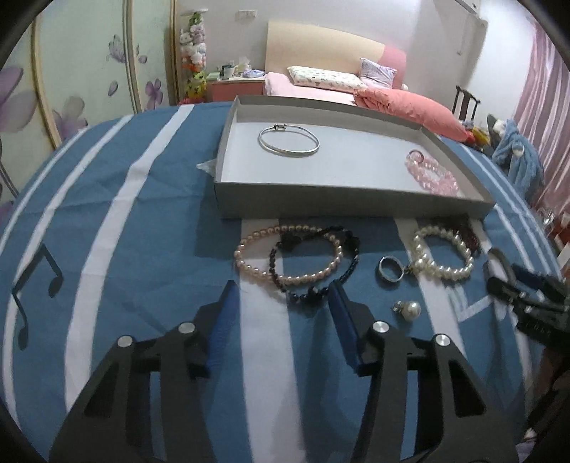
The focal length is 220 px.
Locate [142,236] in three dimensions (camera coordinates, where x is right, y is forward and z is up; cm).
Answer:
(-10.6, 13.9, -0.3)

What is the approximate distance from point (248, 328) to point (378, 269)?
0.094m

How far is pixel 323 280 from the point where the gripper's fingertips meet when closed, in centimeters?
2.6

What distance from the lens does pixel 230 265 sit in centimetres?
13.5

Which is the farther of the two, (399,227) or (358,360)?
(399,227)

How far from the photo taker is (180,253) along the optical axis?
0.444 ft

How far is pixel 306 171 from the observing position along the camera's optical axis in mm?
204

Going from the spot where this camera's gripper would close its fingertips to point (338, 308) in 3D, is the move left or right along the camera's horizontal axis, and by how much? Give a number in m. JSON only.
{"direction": "right", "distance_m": 0.026}

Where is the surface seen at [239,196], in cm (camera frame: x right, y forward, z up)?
(-2.9, 14.0, 2.3)

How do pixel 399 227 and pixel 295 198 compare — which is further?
pixel 399 227

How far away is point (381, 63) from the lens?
5.087 ft

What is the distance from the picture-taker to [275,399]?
0.287 ft

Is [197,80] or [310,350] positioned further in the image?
[197,80]

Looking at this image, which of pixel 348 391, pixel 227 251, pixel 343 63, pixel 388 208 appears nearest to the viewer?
pixel 348 391

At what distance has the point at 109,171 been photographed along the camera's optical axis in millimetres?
185

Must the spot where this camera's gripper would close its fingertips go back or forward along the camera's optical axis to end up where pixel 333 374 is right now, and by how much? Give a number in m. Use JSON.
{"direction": "back", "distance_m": 0.032}

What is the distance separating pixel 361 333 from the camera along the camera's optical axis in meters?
0.074

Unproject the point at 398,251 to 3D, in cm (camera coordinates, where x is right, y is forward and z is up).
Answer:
(8.9, 15.5, -1.5)

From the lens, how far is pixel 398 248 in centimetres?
15.7

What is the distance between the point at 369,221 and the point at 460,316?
0.370ft

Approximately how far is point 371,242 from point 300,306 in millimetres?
76

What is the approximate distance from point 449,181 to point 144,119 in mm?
482

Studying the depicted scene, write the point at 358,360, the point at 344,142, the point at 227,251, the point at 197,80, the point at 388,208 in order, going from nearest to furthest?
the point at 358,360 → the point at 227,251 → the point at 388,208 → the point at 344,142 → the point at 197,80

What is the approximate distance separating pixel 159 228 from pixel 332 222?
0.133 meters

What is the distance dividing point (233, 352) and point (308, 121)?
0.290 m

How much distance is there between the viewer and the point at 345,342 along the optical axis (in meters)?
0.081

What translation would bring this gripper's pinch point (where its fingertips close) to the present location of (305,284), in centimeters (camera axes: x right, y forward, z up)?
(1.3, 0.1, 0.3)
